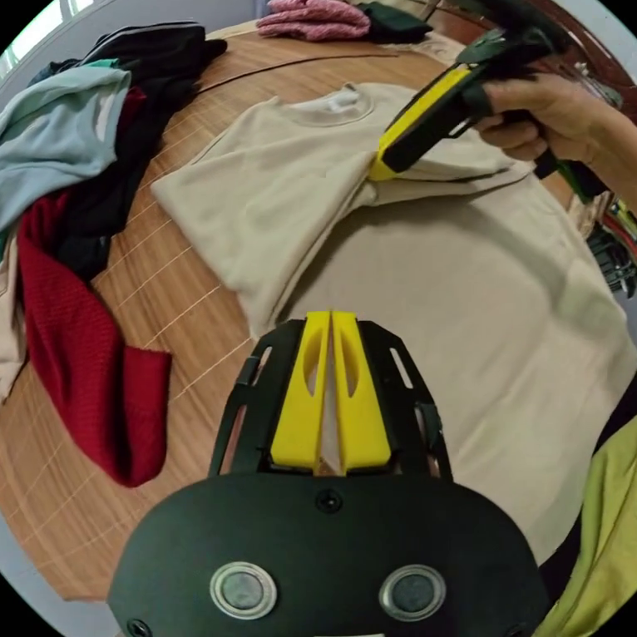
From the viewpoint of this photo, the point at column 388, row 513 is 4.2 centimeters away.
Looking through the camera, the point at column 244, row 486 is about 4.8 centimeters away.
Along the camera's viewing axis, the point at column 280, row 511 is 4.3 centimeters out.
The depth of the point at column 259, row 487 is 4.8 centimeters.
The distance between the lens and the point at column 253, row 481 is 4.9 centimeters.
The distance separating the point at column 464, row 492 and the point at column 253, row 481 is roughly 5.5 centimeters.
